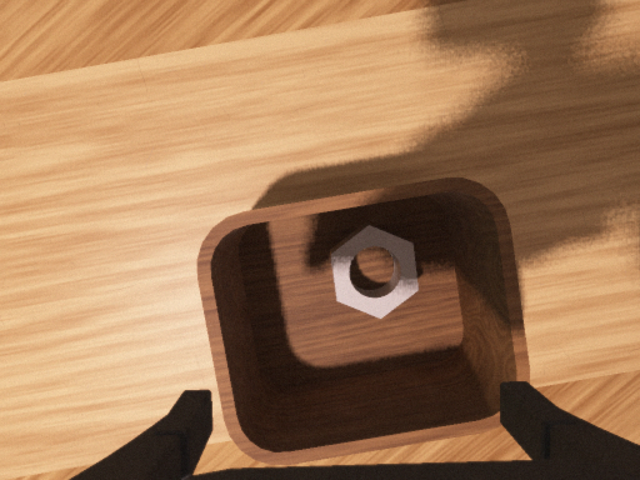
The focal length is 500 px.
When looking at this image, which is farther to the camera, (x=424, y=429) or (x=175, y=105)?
(x=175, y=105)

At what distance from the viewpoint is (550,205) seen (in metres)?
0.254

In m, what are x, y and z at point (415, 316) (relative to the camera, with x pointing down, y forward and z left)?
(0.039, 0.254, -0.049)

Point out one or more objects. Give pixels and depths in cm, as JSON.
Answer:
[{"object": "nut", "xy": [388, 291], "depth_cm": 23.6}, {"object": "bin", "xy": [345, 358], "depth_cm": 25.5}]

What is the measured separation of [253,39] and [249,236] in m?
0.098

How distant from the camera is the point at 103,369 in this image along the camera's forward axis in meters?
0.257

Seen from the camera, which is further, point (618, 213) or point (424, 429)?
point (618, 213)

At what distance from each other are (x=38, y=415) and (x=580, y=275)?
0.291 metres

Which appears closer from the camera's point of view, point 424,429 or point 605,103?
point 424,429

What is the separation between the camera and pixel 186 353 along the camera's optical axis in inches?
10.13

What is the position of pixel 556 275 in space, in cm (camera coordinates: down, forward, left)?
(1.8, 25.6, -12.2)

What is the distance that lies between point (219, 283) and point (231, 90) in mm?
105

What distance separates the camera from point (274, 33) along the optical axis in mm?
246

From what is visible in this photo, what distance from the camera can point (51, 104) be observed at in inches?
9.73

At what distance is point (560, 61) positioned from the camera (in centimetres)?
24.8

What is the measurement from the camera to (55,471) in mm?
262

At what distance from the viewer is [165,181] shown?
0.251 m

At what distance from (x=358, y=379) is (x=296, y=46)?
0.169 m
